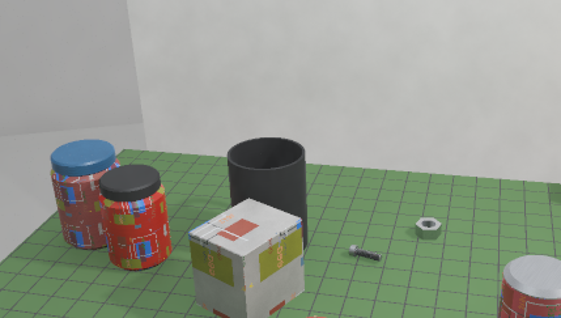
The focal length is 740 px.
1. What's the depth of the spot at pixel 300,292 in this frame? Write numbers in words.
twenty-nine inches
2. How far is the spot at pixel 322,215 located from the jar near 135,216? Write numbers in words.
nine inches
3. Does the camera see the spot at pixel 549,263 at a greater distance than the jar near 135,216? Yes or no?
no
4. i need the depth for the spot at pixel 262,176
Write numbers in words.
thirty inches
